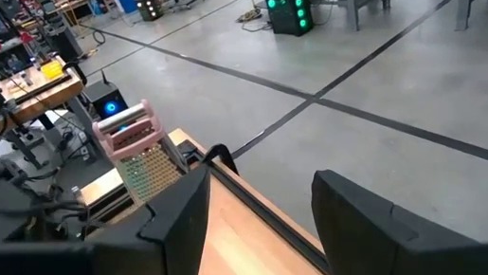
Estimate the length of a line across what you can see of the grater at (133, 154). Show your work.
Actual span ≈ 11.2 cm
Edges: (115, 165), (167, 135)
Span in pixels = √((167 − 115)² + (165 − 135)²) = 60 px
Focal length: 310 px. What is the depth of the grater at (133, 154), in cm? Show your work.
Depth = focal length × actual span / span in pixels = 310 × 11.2 / 60 = 57.9 cm
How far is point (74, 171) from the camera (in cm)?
223.7
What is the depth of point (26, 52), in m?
2.297
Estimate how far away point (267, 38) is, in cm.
365.5
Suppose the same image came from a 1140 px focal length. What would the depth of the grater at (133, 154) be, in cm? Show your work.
Depth = focal length × actual span / span in pixels = 1140 × 11.2 / 60 = 212.8 cm
